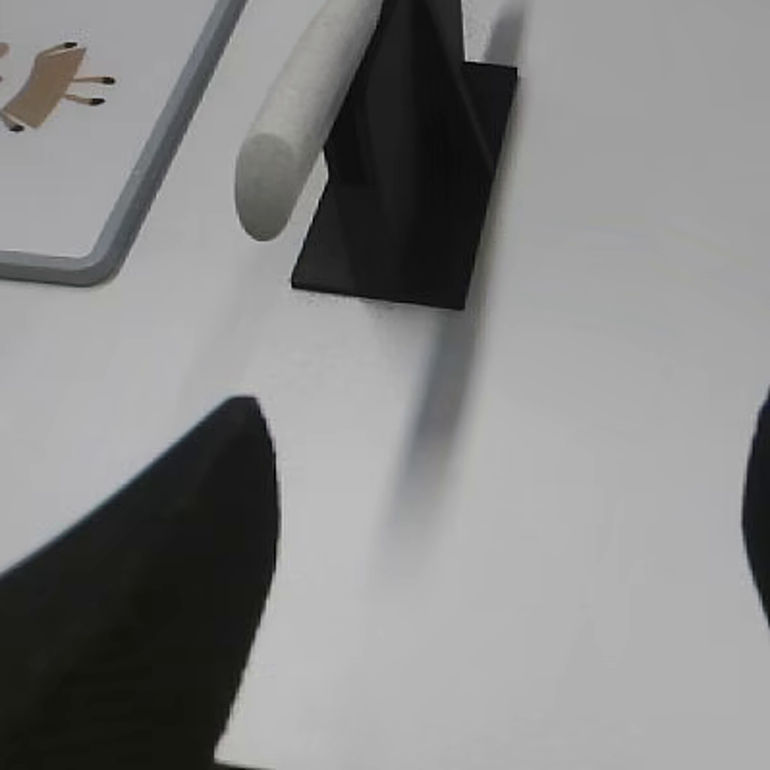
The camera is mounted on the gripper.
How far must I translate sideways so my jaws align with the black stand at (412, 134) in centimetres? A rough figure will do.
The side offset from the fingertips to the black stand at (412, 134) works out to 4 cm left.
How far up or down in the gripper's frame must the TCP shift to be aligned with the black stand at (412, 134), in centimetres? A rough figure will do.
The TCP, moving up or down in the tool frame to center on the black stand at (412, 134), needs to go 4 cm down.
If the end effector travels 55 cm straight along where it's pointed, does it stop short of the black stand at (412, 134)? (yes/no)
No.
